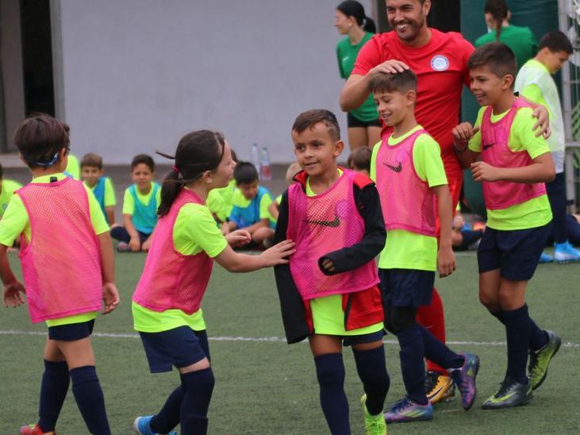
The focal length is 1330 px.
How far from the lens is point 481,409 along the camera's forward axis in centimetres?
570

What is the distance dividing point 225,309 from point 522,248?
11.4 ft

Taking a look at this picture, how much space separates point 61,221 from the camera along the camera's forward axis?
16.6 feet

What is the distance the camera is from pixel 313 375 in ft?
21.2

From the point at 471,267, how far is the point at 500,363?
3481 millimetres

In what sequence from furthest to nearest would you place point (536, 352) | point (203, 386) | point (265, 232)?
point (265, 232), point (536, 352), point (203, 386)

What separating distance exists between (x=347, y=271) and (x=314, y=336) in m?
0.29

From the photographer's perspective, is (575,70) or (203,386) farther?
(575,70)

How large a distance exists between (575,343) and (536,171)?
192 cm

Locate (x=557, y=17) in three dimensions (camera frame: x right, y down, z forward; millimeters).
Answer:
(2352, -1763, 11605)

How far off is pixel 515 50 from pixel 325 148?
20.5 feet

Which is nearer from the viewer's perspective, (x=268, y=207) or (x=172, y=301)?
(x=172, y=301)

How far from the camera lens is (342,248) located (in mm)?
4774

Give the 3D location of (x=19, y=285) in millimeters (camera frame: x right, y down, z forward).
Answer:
(-1058, 266, 5236)

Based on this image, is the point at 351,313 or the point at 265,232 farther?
the point at 265,232

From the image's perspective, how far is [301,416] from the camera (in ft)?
18.5

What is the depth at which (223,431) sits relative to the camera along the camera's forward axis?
5.44 metres

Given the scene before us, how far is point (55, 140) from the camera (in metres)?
5.13

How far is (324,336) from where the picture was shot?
16.0 ft

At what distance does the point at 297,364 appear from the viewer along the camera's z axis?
22.1 feet

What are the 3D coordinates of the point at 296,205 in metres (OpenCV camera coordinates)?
(0.02, -0.05, 4.88)

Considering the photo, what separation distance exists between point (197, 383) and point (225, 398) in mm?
1290

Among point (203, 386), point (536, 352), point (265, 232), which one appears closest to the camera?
point (203, 386)
